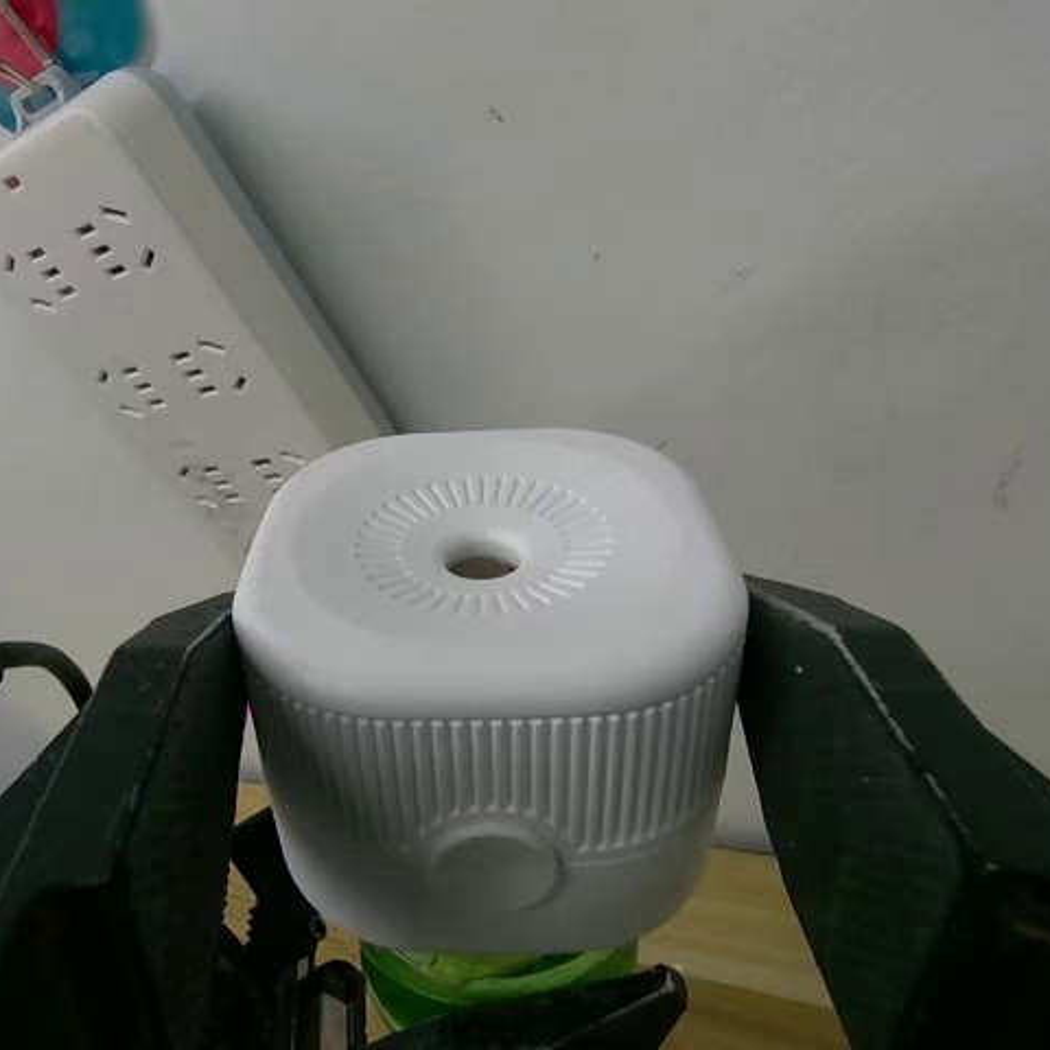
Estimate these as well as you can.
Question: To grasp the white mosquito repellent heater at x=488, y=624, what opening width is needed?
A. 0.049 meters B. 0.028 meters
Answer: A

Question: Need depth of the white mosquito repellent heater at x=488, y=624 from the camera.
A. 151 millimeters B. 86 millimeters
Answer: B

